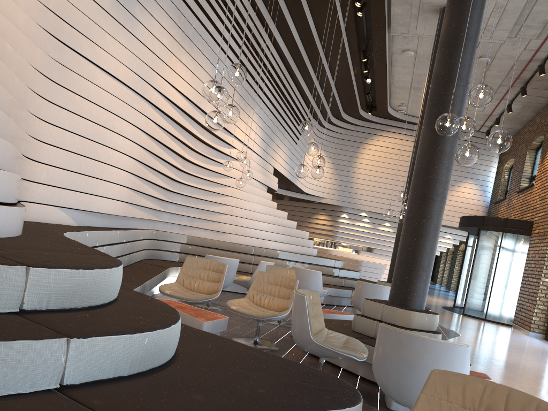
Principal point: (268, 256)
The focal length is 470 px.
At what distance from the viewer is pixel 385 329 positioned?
2931 mm

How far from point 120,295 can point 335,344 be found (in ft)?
7.22

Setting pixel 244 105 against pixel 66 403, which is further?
pixel 244 105

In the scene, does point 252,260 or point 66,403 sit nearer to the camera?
point 66,403

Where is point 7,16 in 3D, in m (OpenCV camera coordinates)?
(-1.89, -1.74, 3.42)

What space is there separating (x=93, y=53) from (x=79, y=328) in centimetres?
383

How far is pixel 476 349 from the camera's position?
7449 millimetres

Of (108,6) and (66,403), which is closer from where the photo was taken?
(66,403)

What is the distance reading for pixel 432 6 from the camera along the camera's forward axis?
8.92 metres

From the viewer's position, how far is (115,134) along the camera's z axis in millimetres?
5196

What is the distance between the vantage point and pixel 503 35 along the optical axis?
952 centimetres

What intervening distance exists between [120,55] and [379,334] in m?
4.01

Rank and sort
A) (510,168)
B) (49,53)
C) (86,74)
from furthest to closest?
(510,168) > (86,74) > (49,53)

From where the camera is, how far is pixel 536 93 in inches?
490

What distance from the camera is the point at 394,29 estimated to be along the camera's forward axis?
398 inches

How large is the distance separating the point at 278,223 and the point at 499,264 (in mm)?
6228

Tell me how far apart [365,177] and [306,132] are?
39.3 feet

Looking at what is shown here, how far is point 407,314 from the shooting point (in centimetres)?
455

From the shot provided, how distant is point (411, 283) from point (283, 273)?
251 centimetres

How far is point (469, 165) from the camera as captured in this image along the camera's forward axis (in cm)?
348

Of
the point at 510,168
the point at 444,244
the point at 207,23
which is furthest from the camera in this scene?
the point at 444,244

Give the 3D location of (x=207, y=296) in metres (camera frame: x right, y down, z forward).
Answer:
(-0.66, 0.43, 5.09)

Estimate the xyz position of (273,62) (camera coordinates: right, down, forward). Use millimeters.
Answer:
(102, -4231, 10280)
